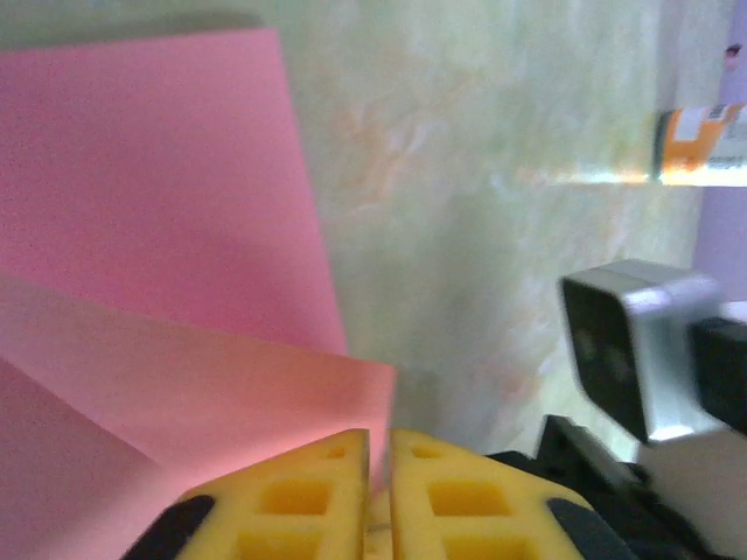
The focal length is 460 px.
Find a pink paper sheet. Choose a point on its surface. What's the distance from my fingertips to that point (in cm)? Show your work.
Where the fingertips would meet: pixel (378, 423), depth ≈ 9.5 cm
Pink paper sheet: pixel (156, 198), depth ≈ 8.4 cm
Ahead = object depth − fingertip depth = 8.4 − 9.5 = -1.1 cm
Right of the fingertips ≈ -4.1 cm
Down from the fingertips ≈ -4.5 cm
Total distance = √(ahead² + right² + down²) = √((-1.1)² + (-4.1)² + (-4.5)²) = 6.2 cm
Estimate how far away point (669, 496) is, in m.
0.132
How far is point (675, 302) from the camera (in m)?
0.106
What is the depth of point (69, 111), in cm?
7.2
